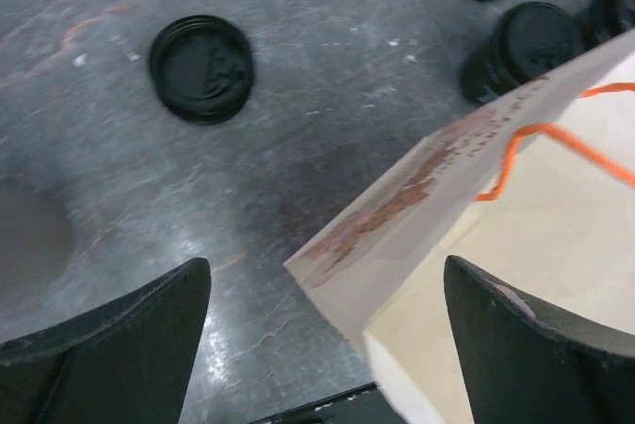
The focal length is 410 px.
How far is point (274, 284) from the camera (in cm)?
41.2
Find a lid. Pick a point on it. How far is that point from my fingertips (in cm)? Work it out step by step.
Where the fingertips would meet: at (325, 264), depth ≈ 14.9 cm
Lid: at (200, 53), depth ≈ 36.8 cm
Forward = object depth - fingertip depth = 36.8 - 14.9 = 21.9 cm
Right of the fingertips ≈ -11.6 cm
Down from the fingertips ≈ -16.5 cm
Total distance = √(forward² + right² + down²) = √(21.9² + (-11.6)² + (-16.5)²) = 29.8 cm
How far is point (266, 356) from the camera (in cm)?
40.8
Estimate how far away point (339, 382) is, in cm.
42.2
